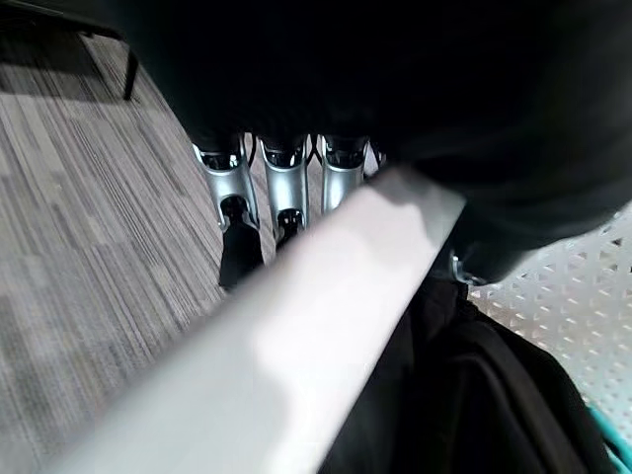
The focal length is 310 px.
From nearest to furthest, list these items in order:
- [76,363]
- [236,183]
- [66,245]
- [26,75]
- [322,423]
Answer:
[322,423]
[236,183]
[76,363]
[66,245]
[26,75]

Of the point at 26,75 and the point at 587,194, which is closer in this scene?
the point at 587,194

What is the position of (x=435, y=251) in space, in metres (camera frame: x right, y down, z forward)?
(0.030, -0.001, 0.080)

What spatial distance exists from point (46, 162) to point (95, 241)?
0.820 feet

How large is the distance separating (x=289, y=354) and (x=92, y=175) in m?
0.941

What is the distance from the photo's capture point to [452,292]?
0.164 m

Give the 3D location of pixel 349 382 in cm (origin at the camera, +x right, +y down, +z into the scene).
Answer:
(0.5, 2.5, 6.1)

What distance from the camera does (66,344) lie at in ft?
1.810

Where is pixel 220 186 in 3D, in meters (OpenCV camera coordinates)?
(-0.039, -0.027, 0.118)

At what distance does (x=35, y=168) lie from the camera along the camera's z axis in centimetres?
71.0

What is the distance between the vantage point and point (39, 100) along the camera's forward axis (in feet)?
2.668

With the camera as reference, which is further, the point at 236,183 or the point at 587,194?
the point at 236,183

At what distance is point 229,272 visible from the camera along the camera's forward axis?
0.112m

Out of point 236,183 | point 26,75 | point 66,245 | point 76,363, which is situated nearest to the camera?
point 236,183

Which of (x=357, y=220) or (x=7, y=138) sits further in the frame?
(x=7, y=138)

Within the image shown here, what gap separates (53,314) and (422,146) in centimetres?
73.3

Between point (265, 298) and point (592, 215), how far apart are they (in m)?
0.073

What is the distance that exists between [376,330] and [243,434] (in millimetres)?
32

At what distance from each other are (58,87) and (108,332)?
2.464 ft

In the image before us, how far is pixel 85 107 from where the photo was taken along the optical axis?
87.2 cm

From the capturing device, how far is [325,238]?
0.069m

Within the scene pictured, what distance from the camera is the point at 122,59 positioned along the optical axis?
3.423ft

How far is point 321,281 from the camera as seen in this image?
65 mm
